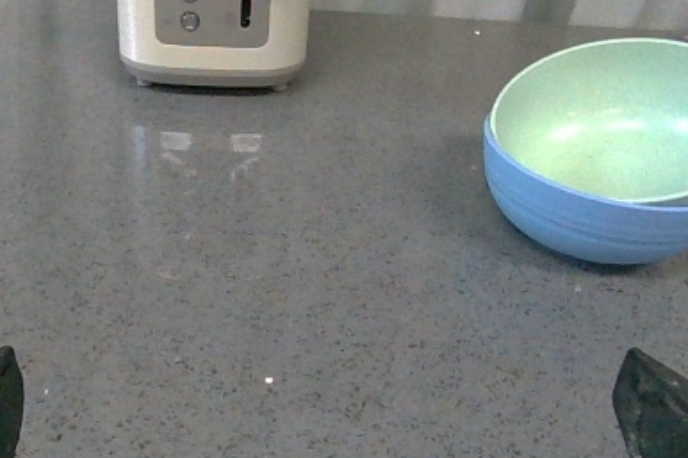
Q1. My fingers vs the green bowl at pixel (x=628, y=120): how far apart, left to right? (Unit: centimeters) Format: JSON Count right as positive.
A1. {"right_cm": 22.6}

Q2. In the approach direction, what's the distance between the fingertips and the green bowl? (Unit: centimeters) Format: JSON
A2. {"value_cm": 32.9}

